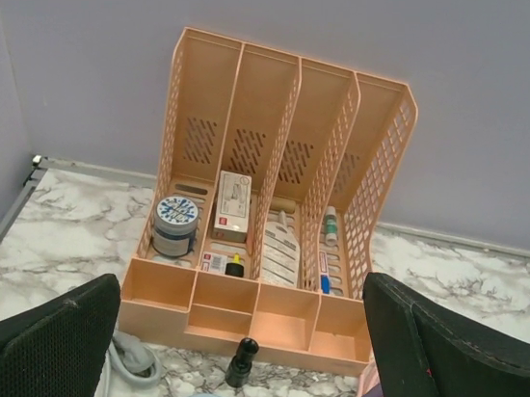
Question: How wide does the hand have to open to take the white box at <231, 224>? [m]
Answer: 0.053m

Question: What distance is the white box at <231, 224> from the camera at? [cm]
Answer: 65.8cm

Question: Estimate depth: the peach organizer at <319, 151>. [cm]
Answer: 67.8cm

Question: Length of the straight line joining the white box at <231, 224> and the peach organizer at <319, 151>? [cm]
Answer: 18.4cm

